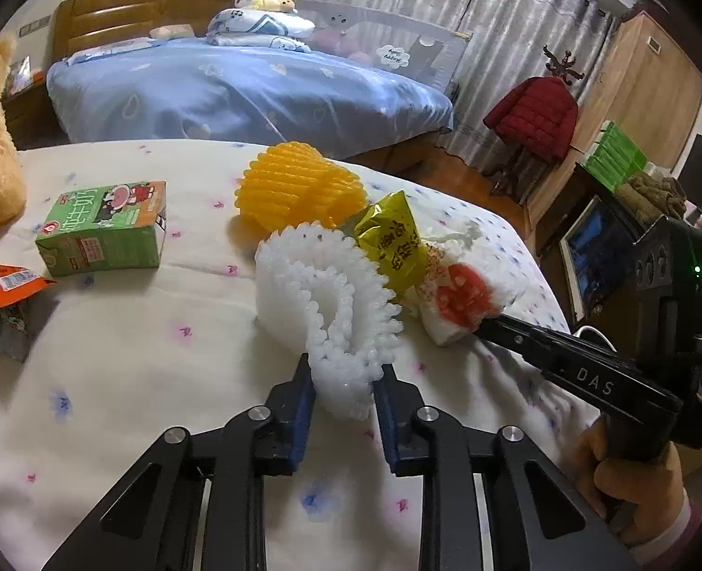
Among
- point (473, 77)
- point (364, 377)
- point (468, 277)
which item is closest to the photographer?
point (364, 377)

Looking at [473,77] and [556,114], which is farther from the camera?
[473,77]

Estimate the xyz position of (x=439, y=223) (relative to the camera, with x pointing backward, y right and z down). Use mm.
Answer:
(-263, 86, -60)

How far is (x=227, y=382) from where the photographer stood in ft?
0.384

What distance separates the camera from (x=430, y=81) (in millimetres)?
1457

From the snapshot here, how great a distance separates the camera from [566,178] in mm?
1275

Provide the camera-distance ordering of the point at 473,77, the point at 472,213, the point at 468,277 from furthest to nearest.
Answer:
the point at 473,77 > the point at 472,213 > the point at 468,277

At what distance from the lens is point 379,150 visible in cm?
94.2

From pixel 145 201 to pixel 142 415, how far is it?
0.117m

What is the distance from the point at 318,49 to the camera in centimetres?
162.3

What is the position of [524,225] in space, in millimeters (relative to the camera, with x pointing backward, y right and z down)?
(-1796, 1279, -440)

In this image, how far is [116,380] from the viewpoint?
9.4 cm

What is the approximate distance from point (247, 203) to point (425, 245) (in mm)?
109

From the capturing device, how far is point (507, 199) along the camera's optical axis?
80.71 inches

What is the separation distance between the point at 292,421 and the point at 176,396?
2.68 inches

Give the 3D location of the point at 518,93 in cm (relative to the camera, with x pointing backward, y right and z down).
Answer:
(-150.5, 127.2, -143.8)

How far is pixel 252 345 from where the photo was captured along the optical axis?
134 millimetres

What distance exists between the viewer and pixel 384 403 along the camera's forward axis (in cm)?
8.5

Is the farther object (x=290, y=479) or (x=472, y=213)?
(x=472, y=213)

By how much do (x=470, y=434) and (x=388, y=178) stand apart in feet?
0.881

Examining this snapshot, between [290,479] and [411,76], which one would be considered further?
[411,76]

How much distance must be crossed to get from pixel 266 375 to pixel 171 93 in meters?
0.410

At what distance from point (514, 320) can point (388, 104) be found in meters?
0.854
